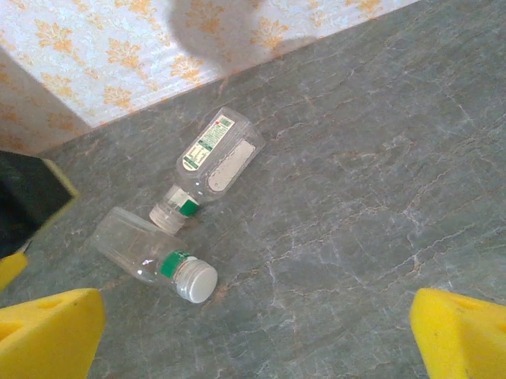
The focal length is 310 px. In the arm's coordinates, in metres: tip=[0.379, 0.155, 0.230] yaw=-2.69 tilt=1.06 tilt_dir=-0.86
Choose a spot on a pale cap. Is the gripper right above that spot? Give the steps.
Pale cap: pixel (198, 281)
Spot straight below the gripper: (360, 347)
Gap right in the picture ≈ -0.136 m
Gap up in the picture ≈ 0.058 m
Picture right, in the arm's axes = (cos(yaw), sin(yaw)) = (cos(-2.69), sin(-2.69)) = (-0.900, -0.436)
Picture up, in the arm's axes = (-sin(yaw), cos(yaw)) = (0.436, -0.900)
Move = gap right × picture right + gap up × picture up = -0.136 × (-0.900, -0.436) + 0.058 × (0.436, -0.900) = (0.148, 0.007) m
Target = tip + move = (0.379, 0.155) + (0.148, 0.007) = (0.527, 0.162) m
Distance to move = √(0.148² + 0.007²) = 0.148 m
Lined up (within 0.02 m)? 0.148 ≥ 0.02, so no
